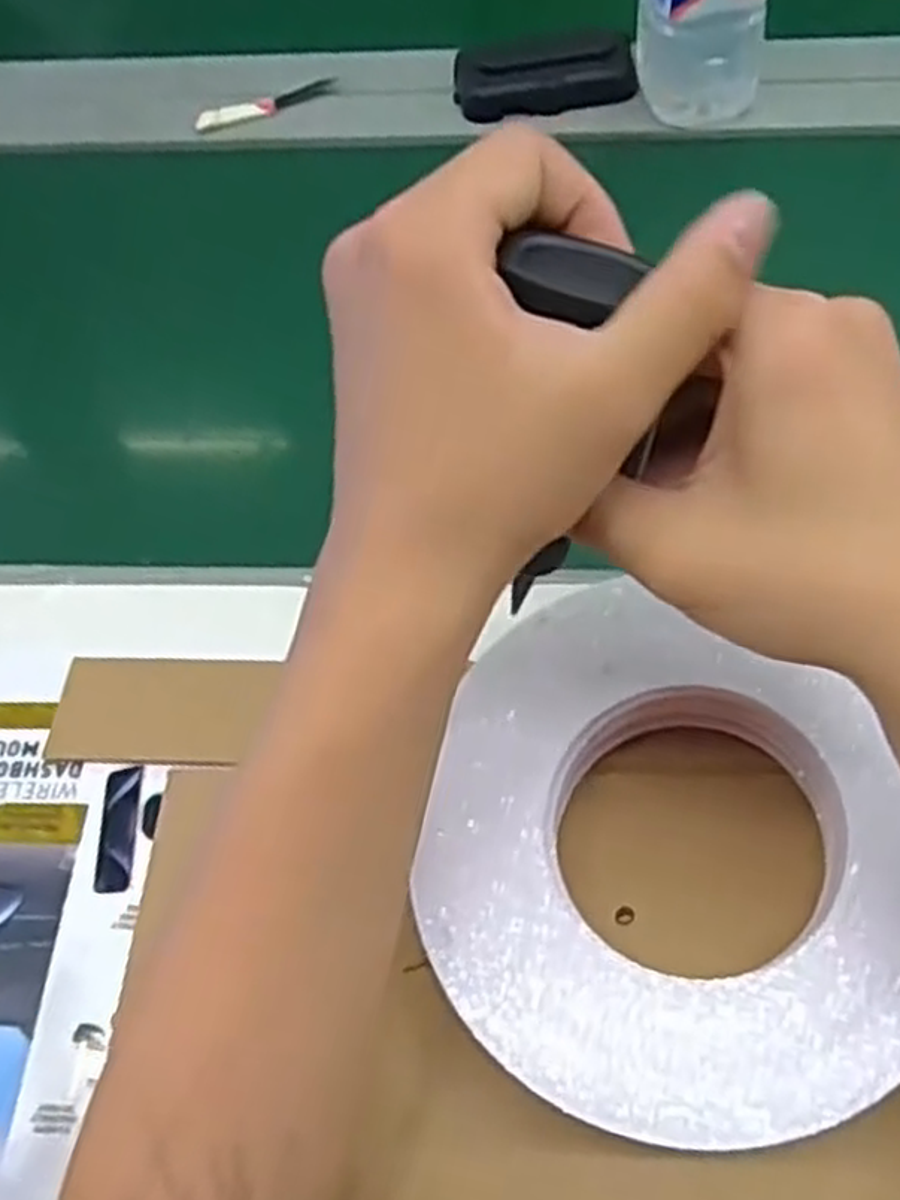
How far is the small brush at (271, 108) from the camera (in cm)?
64.0
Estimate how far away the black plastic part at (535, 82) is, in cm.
62.2
